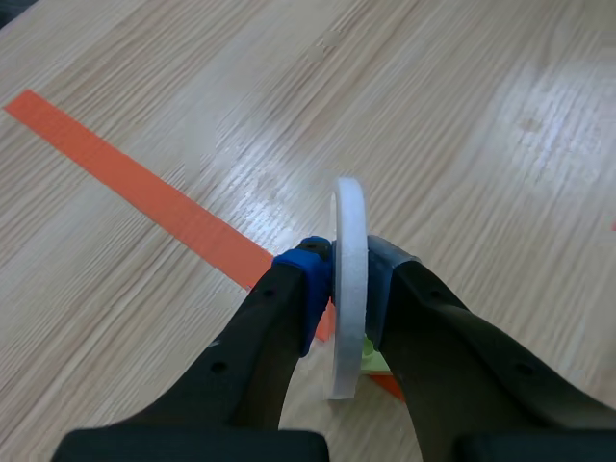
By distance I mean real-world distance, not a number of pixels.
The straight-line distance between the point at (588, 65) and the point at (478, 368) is 200 mm.
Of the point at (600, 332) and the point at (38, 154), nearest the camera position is the point at (600, 332).
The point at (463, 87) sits 195 mm from the camera.
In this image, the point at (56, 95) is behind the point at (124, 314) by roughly 54 mm.
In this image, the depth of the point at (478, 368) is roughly 68 mm.
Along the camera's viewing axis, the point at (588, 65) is 191 mm out.
